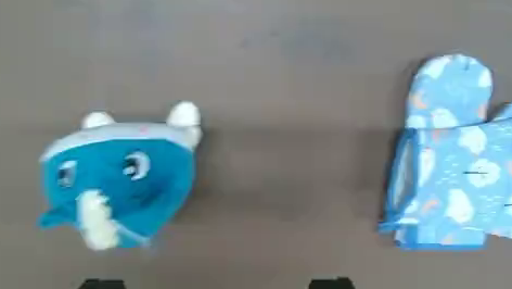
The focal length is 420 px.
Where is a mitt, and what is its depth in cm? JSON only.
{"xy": [466, 159], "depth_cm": 52.3}
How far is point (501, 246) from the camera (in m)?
0.609
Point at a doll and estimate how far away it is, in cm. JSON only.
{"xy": [118, 186], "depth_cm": 34.8}
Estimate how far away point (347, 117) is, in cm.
54.1
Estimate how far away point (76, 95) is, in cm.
50.1
